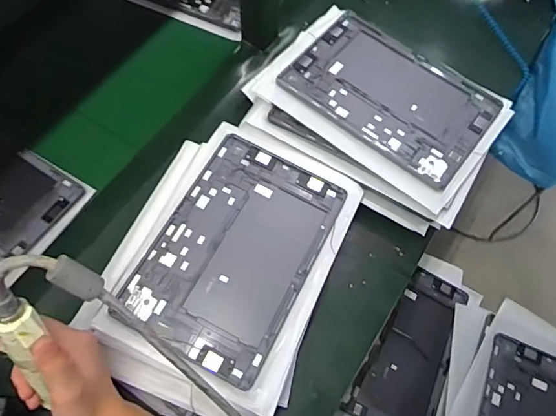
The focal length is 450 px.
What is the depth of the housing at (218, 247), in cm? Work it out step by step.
Endpoints: (285, 162), (183, 356)
Physical size ≈ 24.9 cm
Size in the image = √((285 - 183)² + (356 - 162)²) = 219 px
Depth = focal length × physical size / size in the image = 450 × 24.9 / 219 = 51.2 cm
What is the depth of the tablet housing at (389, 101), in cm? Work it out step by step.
Endpoints: (314, 41), (473, 150)
Physical size ≈ 25.5 cm
Size in the image = √((473 - 314)² + (150 - 41)²) = 193 px
Depth = focal length × physical size / size in the image = 450 × 25.5 / 193 = 59.5 cm
